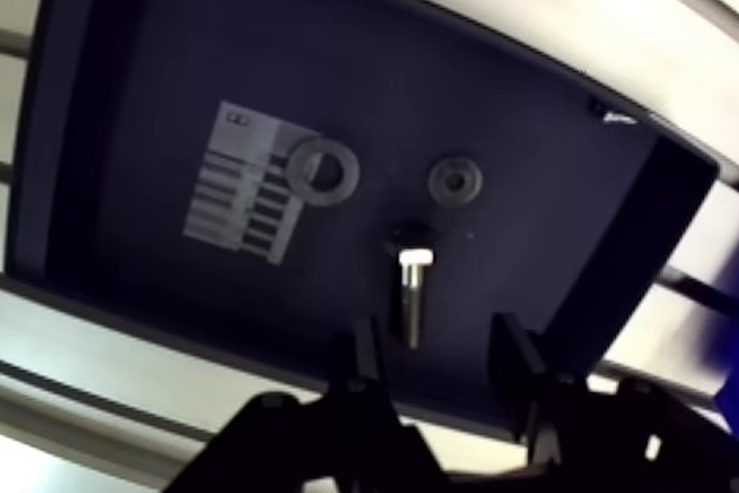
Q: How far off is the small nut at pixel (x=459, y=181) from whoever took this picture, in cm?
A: 19.5
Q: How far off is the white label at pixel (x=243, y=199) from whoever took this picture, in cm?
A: 19.9
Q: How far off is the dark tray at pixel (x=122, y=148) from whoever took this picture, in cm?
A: 19.0
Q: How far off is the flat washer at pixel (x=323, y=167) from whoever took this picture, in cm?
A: 19.2
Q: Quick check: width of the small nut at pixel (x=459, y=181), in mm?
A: 18
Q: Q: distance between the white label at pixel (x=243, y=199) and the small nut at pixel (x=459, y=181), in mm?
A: 72
